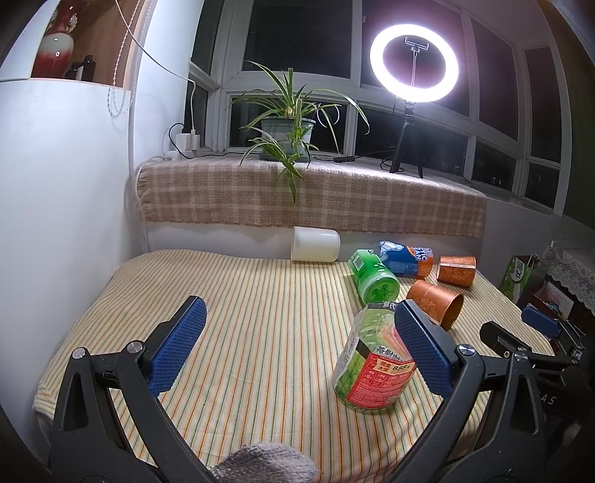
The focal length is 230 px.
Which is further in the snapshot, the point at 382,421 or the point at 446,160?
the point at 446,160

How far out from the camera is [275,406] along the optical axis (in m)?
0.187

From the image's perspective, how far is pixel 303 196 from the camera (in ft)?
1.567

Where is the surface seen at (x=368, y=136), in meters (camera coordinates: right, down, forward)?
(0.390, -0.548, 1.151)

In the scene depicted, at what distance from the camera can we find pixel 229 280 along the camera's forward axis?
1.295ft

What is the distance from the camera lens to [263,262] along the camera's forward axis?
47.3 centimetres

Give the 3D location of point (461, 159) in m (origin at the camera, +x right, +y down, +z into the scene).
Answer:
(1.117, -0.521, 1.217)

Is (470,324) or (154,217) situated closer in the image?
(470,324)

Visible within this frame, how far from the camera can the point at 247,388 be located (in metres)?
0.206

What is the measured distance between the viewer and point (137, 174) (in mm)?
429

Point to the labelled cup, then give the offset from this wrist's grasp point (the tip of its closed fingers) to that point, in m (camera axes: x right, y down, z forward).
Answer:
[372,365], offset (0.061, 0.074, 0.032)

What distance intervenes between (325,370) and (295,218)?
1.074 feet

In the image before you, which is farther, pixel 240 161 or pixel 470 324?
pixel 240 161

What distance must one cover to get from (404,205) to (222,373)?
0.488 meters

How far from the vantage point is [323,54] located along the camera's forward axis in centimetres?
95.5

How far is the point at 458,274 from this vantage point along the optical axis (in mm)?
395

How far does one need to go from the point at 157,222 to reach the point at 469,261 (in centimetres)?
71.8

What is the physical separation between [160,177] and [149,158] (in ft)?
0.366
